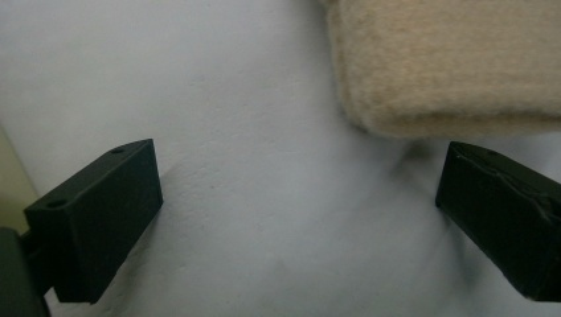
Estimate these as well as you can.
| estimated depth of the spot at column 181, row 254 | 9.0cm. |
| how much farther the spot at column 304, row 85 is than the spot at column 439, row 243 | 2.6cm. |
| the spot at column 462, row 251 depth from viewpoint | 9.1cm. |
